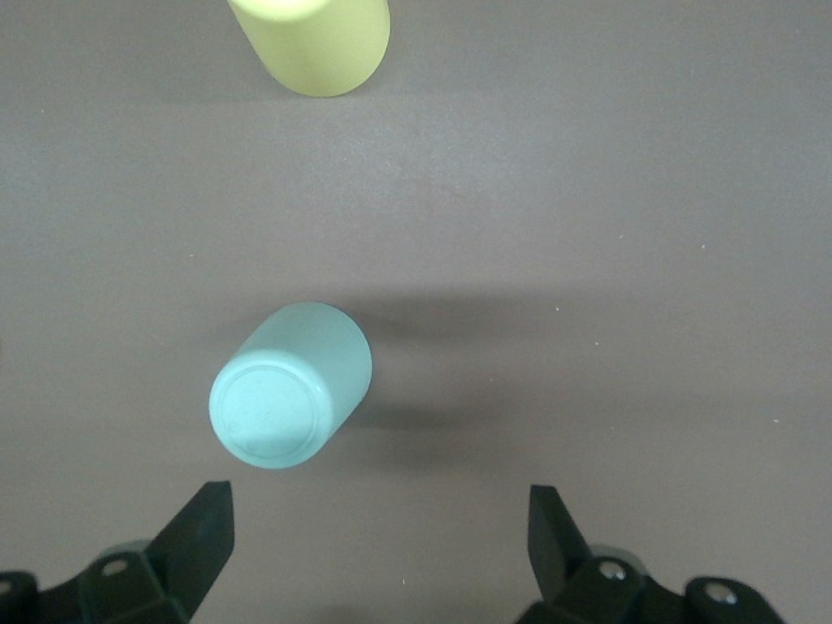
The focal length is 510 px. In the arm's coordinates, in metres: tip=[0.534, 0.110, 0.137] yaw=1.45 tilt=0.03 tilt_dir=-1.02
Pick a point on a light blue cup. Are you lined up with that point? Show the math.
Light blue cup: at (299, 376)
Spot straight below the gripper: (404, 381)
Gap right in the image ≈ -0.041 m
Gap up in the image ≈ 0.026 m
Image right, in the arm's axes = (cos(yaw), sin(yaw)) = (cos(1.45), sin(1.45)) = (0.121, 0.993)
Image up, in the arm's axes = (-sin(yaw), cos(yaw)) = (-0.993, 0.121)
Move = gap right * image right + gap up * image up = -0.041 * (0.121, 0.993) + 0.026 * (-0.993, 0.121) = (-0.031, -0.038) m
New position = tip + move = (0.534, 0.110) + (-0.031, -0.038) = (0.503, 0.072) m
Distance to move = sqrt((-0.031)^2 + (-0.038)^2) = 0.049 m
Lined up (within 0.02 m)? 0.049 >= 0.02, so no
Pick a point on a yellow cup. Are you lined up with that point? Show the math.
Yellow cup: at (319, 46)
Spot straight below the gripper: (404, 381)
Gap right in the image ≈ -0.034 m
Gap up in the image ≈ 0.171 m
Image right, in the arm's axes = (cos(yaw), sin(yaw)) = (cos(1.45), sin(1.45)) = (0.121, 0.993)
Image up, in the arm's axes = (-sin(yaw), cos(yaw)) = (-0.993, 0.121)
Move = gap right * image right + gap up * image up = -0.034 * (0.121, 0.993) + 0.171 * (-0.993, 0.121) = (-0.174, -0.013) m
New position = tip + move = (0.534, 0.110) + (-0.174, -0.013) = (0.360, 0.097) m
Distance to move = sqrt((-0.174)^2 + (-0.013)^2) = 0.174 m
Lined up (within 0.02 m)? 0.174 >= 0.02, so no
